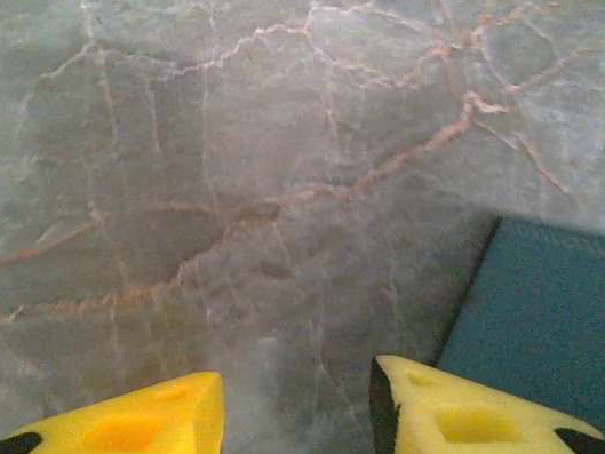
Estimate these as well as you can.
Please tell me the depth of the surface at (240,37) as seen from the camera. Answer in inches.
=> About 3.4 in from the camera.
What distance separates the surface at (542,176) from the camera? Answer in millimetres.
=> About 126 mm.
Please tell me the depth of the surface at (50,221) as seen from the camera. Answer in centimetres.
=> 8.2 cm from the camera.
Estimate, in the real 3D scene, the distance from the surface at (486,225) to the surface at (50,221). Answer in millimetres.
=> About 105 mm.
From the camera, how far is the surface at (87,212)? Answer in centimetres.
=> The depth is 8.4 cm.
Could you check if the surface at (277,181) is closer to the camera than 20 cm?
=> Yes.
